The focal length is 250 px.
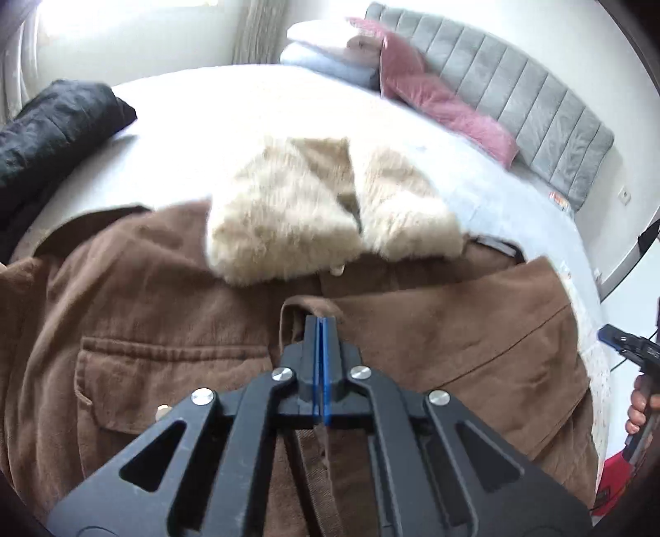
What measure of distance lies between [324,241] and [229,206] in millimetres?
73

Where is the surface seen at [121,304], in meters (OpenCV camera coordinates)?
(-0.123, 0.027, 0.120)

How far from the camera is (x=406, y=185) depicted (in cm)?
24.2

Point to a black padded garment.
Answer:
(54, 132)

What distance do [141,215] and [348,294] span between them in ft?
0.582

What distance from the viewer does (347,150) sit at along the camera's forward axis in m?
0.295

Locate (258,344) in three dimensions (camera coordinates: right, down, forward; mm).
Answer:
(-35, 48, 137)

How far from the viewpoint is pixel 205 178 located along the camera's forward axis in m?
0.278

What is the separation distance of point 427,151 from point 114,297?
669 millimetres

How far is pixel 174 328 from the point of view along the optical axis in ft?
0.421

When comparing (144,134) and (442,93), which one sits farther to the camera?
(442,93)

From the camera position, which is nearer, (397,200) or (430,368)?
(430,368)

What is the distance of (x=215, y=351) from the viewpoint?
0.126m

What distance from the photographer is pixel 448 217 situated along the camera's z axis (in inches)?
8.84

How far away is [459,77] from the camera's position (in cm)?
100.1

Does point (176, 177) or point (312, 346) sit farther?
point (176, 177)

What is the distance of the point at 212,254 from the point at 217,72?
3.431 ft

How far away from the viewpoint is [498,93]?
91.3 cm
